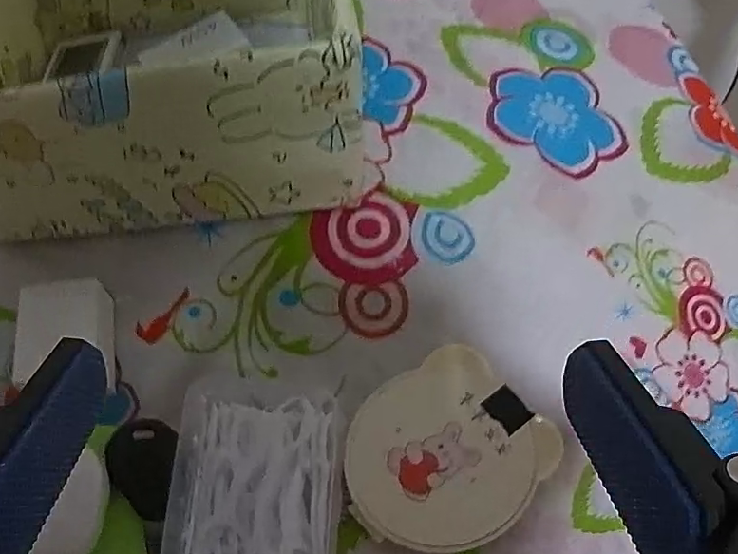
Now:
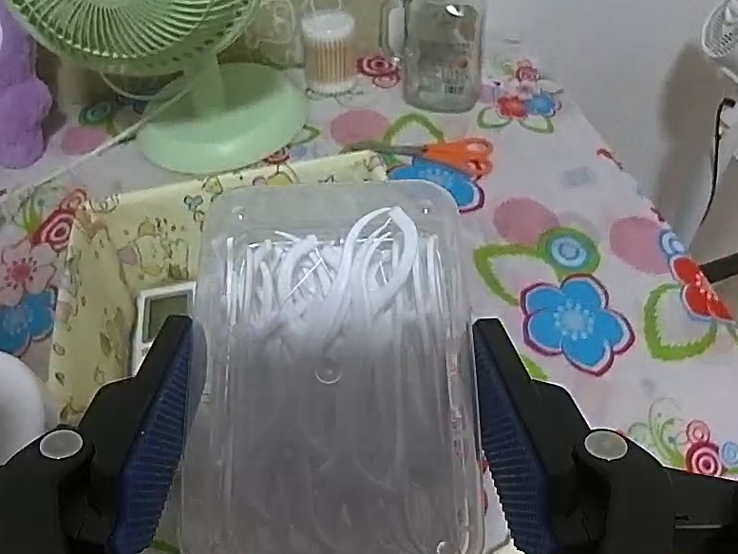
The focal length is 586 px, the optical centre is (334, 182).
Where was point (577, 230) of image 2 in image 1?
[569, 26]
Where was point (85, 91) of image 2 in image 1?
out of view
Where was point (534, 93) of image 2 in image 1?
out of view
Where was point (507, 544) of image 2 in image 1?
[422, 366]
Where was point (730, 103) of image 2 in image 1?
out of view
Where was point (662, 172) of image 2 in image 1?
[688, 44]
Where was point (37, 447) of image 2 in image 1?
on the gripper
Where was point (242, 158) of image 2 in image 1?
out of view
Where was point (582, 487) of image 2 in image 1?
on the gripper
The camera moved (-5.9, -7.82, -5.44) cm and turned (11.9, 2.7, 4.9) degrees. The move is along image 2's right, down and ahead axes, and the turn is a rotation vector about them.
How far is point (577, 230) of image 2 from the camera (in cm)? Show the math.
Same point in image 1: (569, 26)
Lens distortion: too large to triangulate
Estimated depth ≈ 43.7 cm
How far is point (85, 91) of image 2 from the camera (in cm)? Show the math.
Same point in image 1: out of view, so can't triangulate
Estimated depth ≈ 64.2 cm
